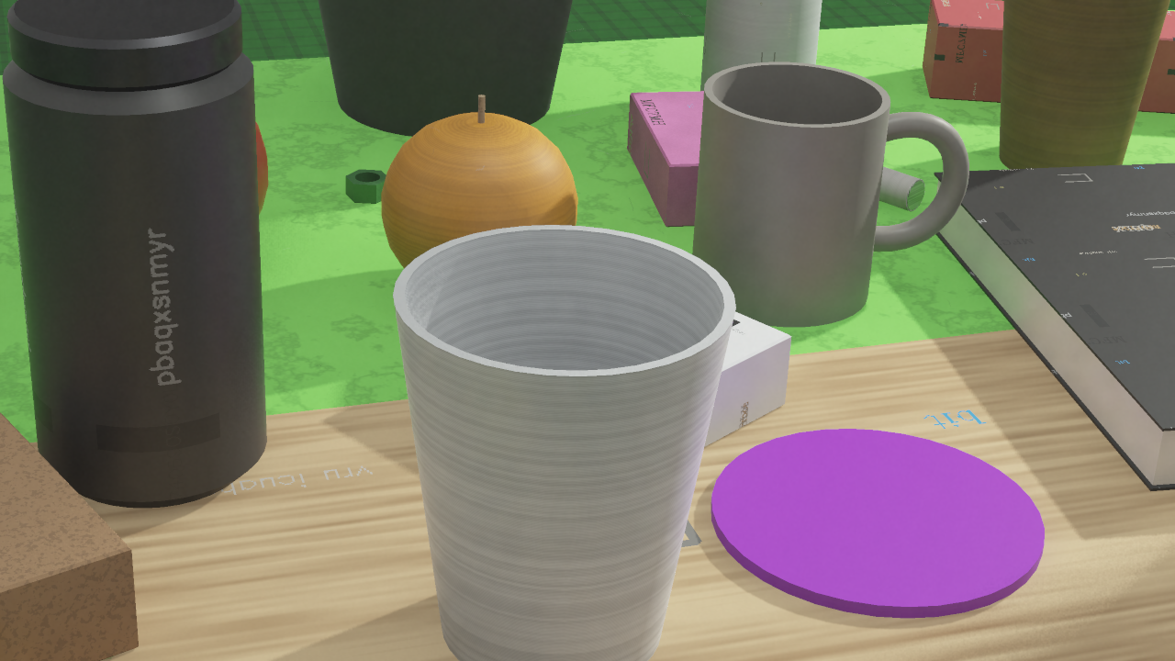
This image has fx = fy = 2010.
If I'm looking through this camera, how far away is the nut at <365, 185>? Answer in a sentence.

The nut at <365, 185> sits about 82.9 cm away.

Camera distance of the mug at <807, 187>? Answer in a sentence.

I'd estimate 72.2 cm.

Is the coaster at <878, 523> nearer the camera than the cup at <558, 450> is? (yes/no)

no

